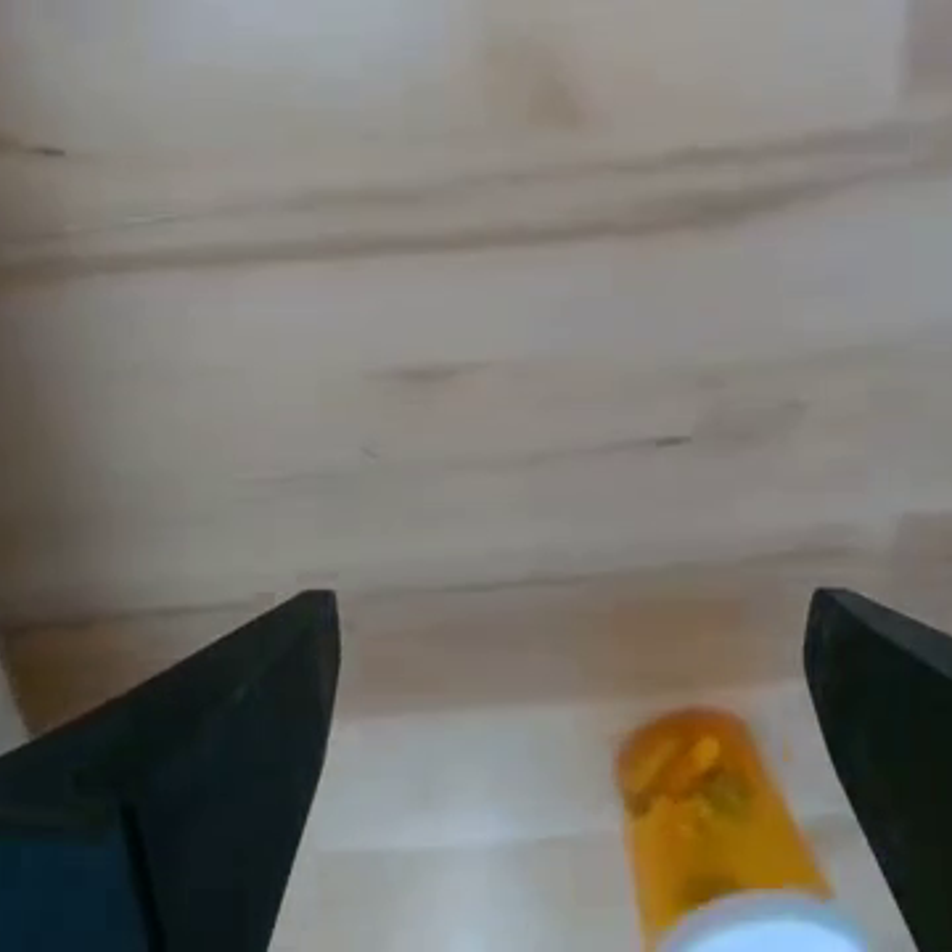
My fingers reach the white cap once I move 46mm right, 78mm down and 26mm forward.
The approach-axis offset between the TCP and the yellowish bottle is 37mm.
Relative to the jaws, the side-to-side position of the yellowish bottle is 36mm right.
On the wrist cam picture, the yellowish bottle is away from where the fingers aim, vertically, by 82mm down.
